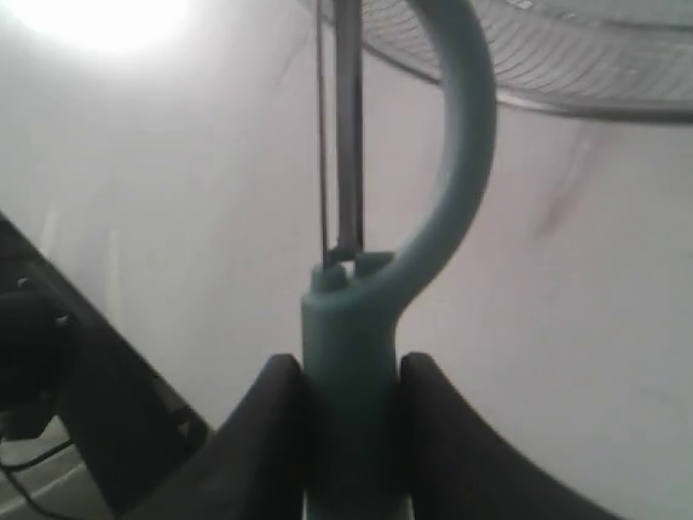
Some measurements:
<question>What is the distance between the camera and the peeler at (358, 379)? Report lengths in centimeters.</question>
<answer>9.7</answer>
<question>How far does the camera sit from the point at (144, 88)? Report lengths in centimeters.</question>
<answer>43.8</answer>
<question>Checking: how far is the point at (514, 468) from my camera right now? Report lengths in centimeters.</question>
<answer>7.8</answer>
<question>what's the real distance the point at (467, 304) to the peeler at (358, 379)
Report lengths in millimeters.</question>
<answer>196</answer>
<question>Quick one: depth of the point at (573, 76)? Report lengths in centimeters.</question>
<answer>24.7</answer>
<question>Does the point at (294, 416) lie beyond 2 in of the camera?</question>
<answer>yes</answer>
